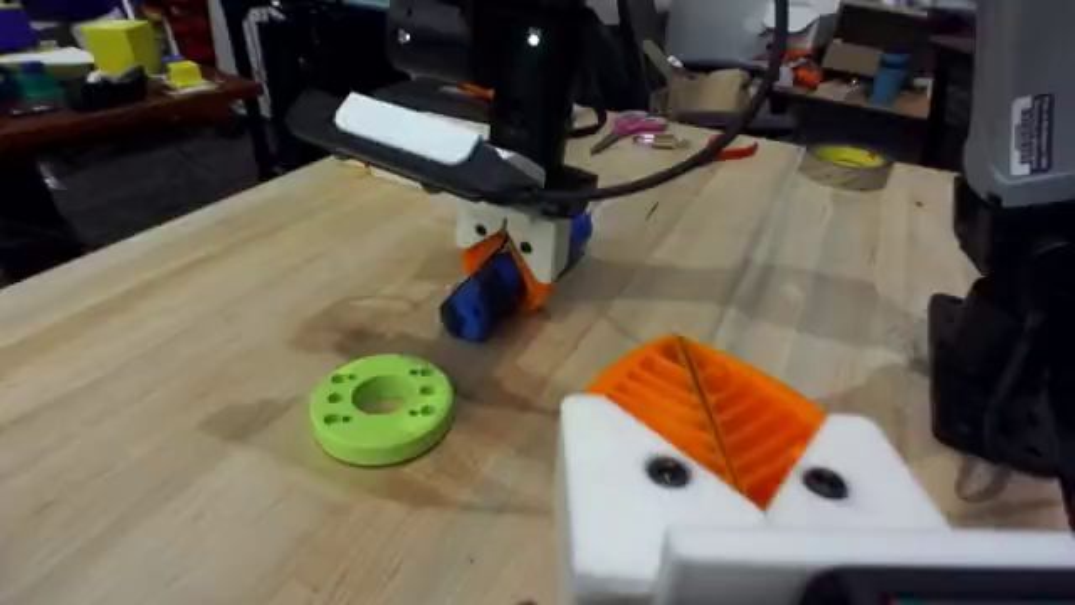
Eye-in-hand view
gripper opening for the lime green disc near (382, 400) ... 3.3 inches
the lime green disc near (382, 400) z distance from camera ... 16.1 inches
